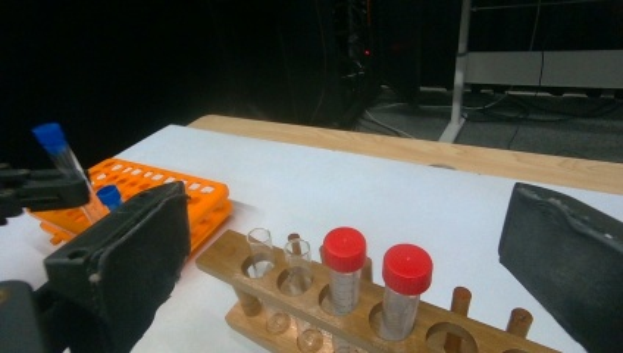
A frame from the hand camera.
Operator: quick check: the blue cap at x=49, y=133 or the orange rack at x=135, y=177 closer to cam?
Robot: Looks like the blue cap.
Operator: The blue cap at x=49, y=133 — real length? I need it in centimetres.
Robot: Around 2 centimetres, longest side.
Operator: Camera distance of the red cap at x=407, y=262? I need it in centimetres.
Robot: 14 centimetres from the camera.
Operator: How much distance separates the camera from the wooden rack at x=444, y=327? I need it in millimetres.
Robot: That's 160 millimetres.
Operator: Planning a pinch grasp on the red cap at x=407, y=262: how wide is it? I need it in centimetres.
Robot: Close to 2 centimetres.
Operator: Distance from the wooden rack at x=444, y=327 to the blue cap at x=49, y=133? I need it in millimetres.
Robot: Looks like 289 millimetres.
